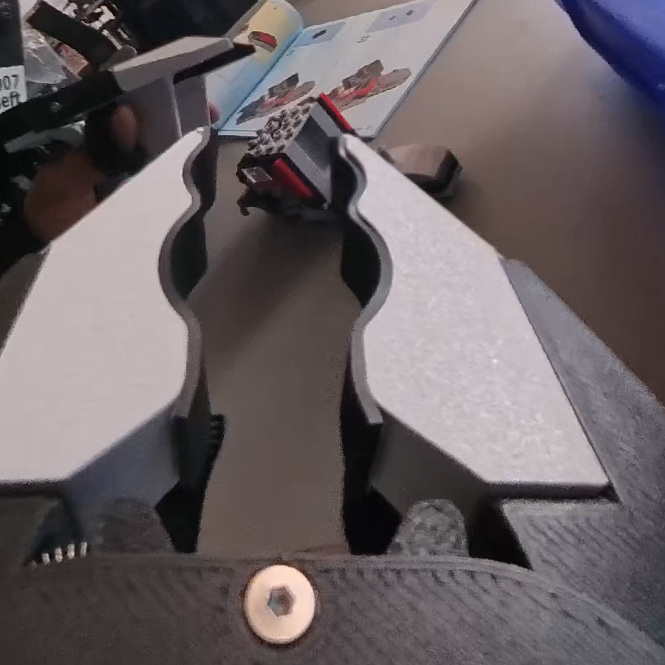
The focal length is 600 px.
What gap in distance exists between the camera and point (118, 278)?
88mm

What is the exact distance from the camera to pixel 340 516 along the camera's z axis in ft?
0.643

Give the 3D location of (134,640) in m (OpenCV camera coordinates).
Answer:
(-0.016, 0.024, 0.054)

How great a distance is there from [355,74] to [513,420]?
1.085 ft

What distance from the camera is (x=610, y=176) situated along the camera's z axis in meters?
0.199

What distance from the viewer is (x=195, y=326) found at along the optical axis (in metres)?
0.083

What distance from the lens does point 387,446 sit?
0.076 meters

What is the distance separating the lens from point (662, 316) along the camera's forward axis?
0.167 metres

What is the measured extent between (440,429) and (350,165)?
0.062 metres

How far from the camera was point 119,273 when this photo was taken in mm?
89

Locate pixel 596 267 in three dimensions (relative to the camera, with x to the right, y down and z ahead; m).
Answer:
(0.078, -0.022, 0.185)

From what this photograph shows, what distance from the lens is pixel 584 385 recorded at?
0.082 m

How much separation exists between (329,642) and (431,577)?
1.0cm

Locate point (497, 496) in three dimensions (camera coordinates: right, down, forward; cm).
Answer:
(1.7, 1.6, 7.1)

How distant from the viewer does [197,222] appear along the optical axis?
3.96 inches
